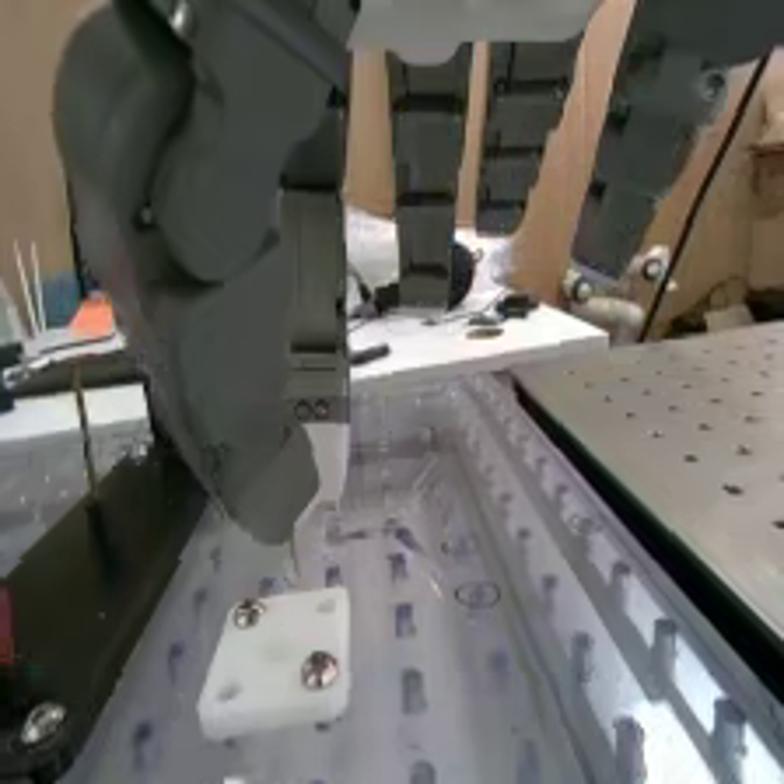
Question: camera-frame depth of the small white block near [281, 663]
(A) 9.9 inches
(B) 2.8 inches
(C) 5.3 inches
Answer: (C)

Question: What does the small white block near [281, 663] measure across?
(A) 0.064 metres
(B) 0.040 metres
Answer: (B)

